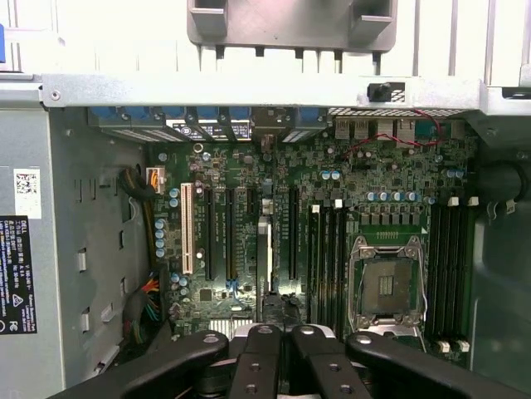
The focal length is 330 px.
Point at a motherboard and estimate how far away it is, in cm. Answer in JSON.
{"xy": [343, 222], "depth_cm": 32.0}
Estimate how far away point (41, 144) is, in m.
0.167
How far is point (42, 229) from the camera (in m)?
0.171
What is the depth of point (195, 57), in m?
0.326
